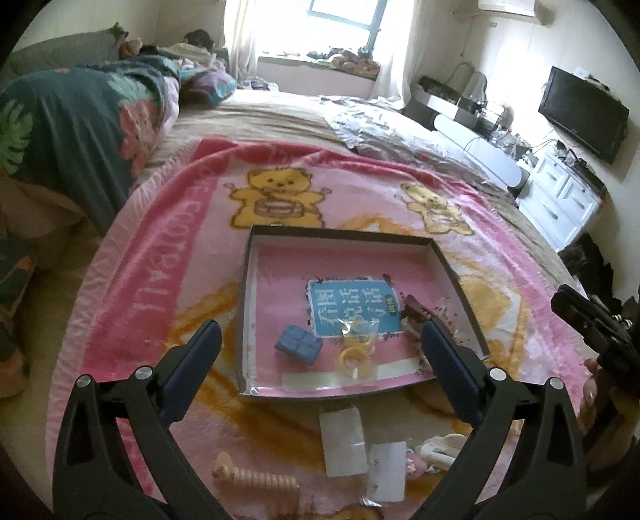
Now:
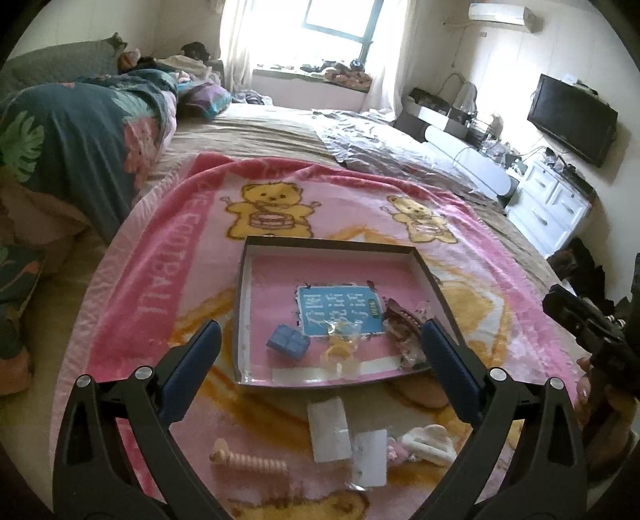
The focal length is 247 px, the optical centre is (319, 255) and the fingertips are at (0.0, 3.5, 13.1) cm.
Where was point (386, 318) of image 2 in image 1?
[404, 316]
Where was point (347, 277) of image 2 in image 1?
[361, 270]
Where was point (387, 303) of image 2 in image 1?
[405, 300]
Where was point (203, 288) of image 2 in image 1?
[204, 282]
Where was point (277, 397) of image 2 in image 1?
[287, 406]
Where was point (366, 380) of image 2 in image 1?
[384, 386]
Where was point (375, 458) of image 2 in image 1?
[392, 472]
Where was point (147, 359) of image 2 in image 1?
[143, 361]
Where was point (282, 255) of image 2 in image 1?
[291, 246]
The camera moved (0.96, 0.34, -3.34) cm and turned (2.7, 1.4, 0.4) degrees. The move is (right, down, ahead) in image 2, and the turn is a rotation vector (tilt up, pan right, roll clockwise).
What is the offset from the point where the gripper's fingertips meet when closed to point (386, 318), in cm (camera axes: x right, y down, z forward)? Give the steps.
Match in image 1: (404, 316)
Lens distortion: too large to triangulate
Depth by eye: about 32.4 cm
Right of the camera: about 9.2 cm
Down from the camera: about 8.7 cm
Offset = (right, down, depth) - fingertips = (9.2, 8.7, 32.4) - (0.0, 3.5, 13.1) = (9.2, 5.2, 19.3) cm
Between the fingers? no
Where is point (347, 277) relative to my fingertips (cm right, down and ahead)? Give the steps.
Match in image 1: (361, 270)
Lens distortion: small
Without the rotation = (361, 270) rotated by (-2.7, -1.4, -0.4) degrees = (355, 281)
Disparity in x = 355 - 347 = 8 px, too small to triangulate
Depth by eye: about 38.9 cm
Right of the camera = (x - centre x) * depth / focal length = (347 - 319) * 38.9 / 247 = 4.4 cm
Down from the camera = (y - centre y) * depth / focal length = (277 - 255) * 38.9 / 247 = 3.5 cm
Offset = (right, down, depth) - fingertips = (4.4, 3.5, 38.9) - (0.0, 3.5, 13.1) = (4.4, 0.0, 25.8) cm
Between the fingers? no
